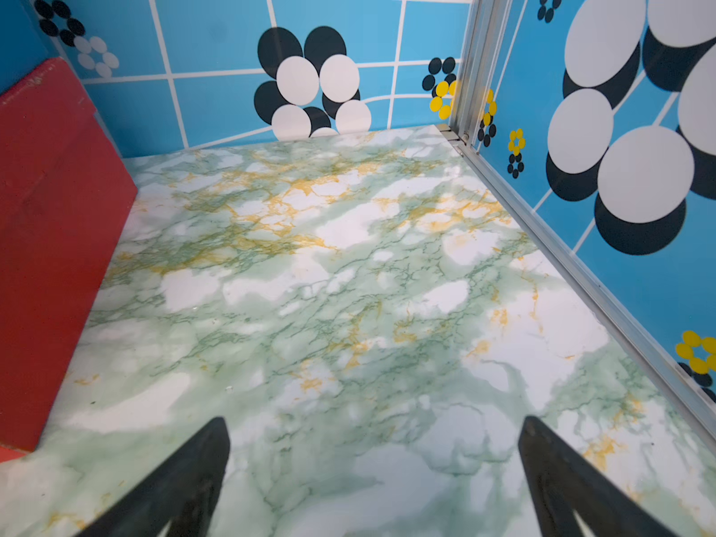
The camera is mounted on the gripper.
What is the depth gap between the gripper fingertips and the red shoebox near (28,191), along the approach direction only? 11.9 cm.
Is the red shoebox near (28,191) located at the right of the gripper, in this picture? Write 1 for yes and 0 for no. 0
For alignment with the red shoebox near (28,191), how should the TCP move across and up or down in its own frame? 21.0 cm left; 4.2 cm up.
